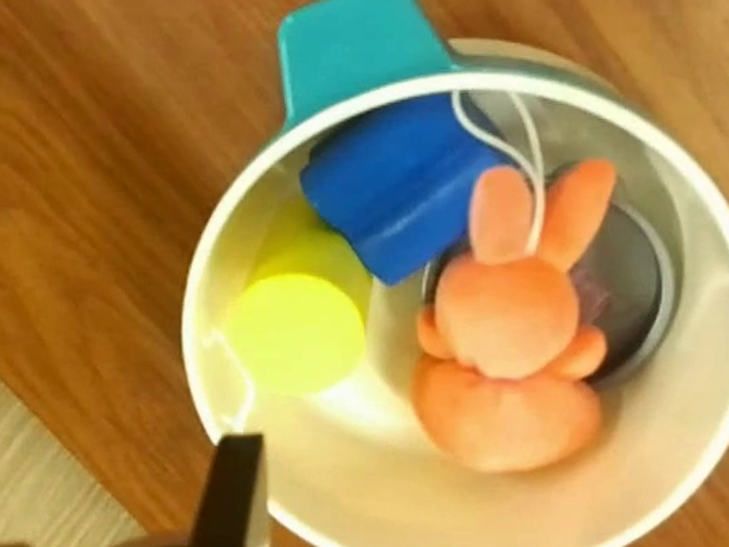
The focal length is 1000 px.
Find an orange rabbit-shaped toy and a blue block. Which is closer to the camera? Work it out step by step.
Orange rabbit-shaped toy: pixel (506, 408), depth ~ 24.8 cm
Blue block: pixel (397, 164), depth ~ 21.8 cm
Depths: 21.8 < 24.8
Closer: blue block
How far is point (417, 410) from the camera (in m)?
0.269
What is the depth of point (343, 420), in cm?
27.3
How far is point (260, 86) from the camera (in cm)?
26.1
